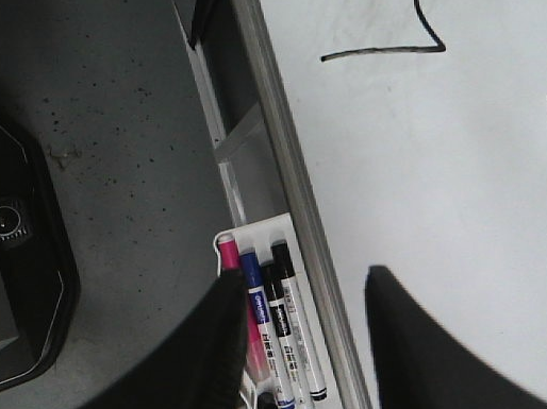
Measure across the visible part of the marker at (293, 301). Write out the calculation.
Real size ≈ 14.4 cm
Opposite edges: (277, 243), (320, 400)
Apparent size = √((320 - 277)² + (400 - 243)²) = 163 px
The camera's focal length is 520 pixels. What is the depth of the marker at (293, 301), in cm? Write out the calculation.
Depth = focal length · real size / apparent size = 520 · 14.4 / 163 = 45.9 cm
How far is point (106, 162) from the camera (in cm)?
106.7
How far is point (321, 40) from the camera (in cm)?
32.1
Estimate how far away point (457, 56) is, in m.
0.28
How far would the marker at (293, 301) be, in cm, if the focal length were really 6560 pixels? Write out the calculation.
Depth = focal length · real size / apparent size = 6560 · 14.4 / 163 = 579.5 cm
